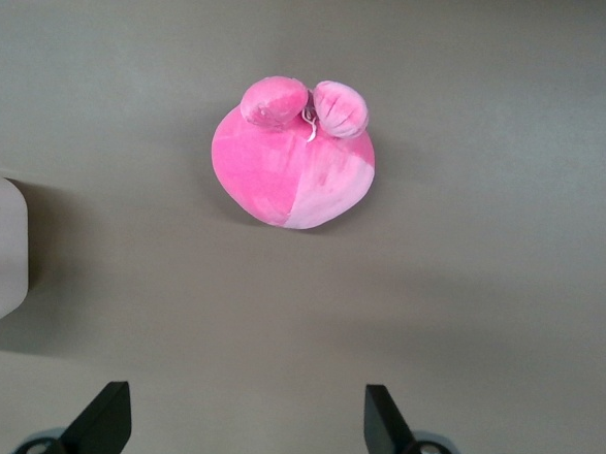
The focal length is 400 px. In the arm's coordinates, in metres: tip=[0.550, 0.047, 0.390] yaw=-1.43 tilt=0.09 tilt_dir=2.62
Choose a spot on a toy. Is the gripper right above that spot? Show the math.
Toy: at (292, 152)
Spot straight below the gripper: (282, 240)
Gap right in the picture ≈ 0.015 m
Gap up in the picture ≈ 0.111 m
Picture right, in the arm's axes = (cos(yaw), sin(yaw)) = (cos(-1.43), sin(-1.43)) = (0.140, -0.990)
Picture up, in the arm's axes = (-sin(yaw), cos(yaw)) = (0.990, 0.140)
Move = gap right × picture right + gap up × picture up = 0.015 × (0.140, -0.990) + 0.111 × (0.990, 0.140) = (0.112, 0.001) m
New position = tip + move = (0.550, 0.047) + (0.112, 0.001) = (0.662, 0.048) m
Distance to move = √(0.112² + 0.001²) = 0.112 m
Lined up (within 0.02 m)? 0.112 ≥ 0.02, so no
